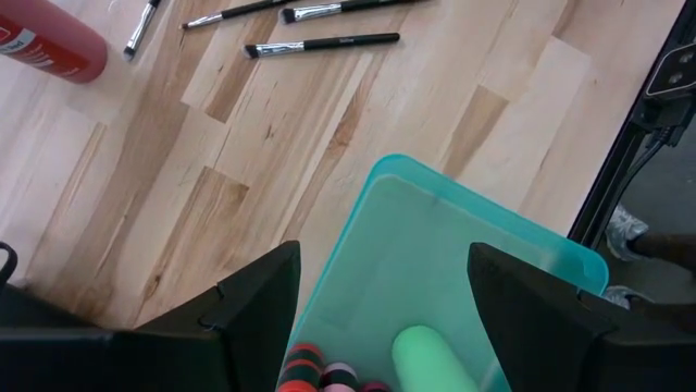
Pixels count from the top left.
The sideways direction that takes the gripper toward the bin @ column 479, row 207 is right.
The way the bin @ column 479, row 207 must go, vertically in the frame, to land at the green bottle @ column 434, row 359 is down.
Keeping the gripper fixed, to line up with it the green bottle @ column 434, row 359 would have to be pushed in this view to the left.
